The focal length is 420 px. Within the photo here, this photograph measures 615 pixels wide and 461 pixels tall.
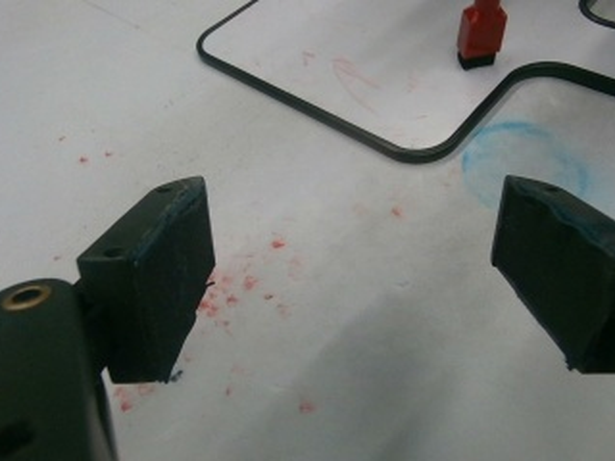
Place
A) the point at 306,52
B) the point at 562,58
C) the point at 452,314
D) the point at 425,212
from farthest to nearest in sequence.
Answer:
the point at 306,52 → the point at 562,58 → the point at 425,212 → the point at 452,314

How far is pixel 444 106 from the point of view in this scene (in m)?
0.178

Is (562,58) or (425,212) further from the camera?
(562,58)

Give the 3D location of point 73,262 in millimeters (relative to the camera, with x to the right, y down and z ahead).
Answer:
(-92, 12, 169)

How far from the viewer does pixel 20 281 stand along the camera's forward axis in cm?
16.8

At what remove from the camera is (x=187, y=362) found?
13.8 cm

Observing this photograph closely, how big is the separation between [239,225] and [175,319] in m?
0.077

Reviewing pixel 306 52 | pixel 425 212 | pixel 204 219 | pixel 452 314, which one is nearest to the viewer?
pixel 204 219

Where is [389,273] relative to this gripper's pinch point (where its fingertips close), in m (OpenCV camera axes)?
(0.017, 0.020, 0.036)

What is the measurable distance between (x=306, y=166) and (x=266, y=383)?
8.9 centimetres

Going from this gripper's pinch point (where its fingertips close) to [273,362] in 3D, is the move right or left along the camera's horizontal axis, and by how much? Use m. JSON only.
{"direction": "left", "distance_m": 0.022}

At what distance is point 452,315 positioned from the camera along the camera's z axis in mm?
131

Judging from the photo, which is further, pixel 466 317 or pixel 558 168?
pixel 558 168

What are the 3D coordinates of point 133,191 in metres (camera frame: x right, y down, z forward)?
(-0.075, -0.017, 0.185)

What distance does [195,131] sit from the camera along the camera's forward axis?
201mm

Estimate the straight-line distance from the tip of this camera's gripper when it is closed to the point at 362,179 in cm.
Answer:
6.3

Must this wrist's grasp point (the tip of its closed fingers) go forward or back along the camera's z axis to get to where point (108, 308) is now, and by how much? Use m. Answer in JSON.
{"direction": "back", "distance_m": 0.028}

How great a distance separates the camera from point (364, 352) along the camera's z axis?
130 millimetres

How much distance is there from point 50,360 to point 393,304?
0.325 feet

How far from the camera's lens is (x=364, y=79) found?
196 millimetres

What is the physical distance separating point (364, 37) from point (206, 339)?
167mm

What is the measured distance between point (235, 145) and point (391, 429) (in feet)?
0.435

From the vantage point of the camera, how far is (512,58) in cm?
18.7

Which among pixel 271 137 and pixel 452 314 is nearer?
pixel 452 314

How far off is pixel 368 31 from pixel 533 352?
0.570 feet

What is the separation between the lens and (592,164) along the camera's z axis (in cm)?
15.2

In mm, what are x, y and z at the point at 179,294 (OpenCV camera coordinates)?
(-28, 14, 93)
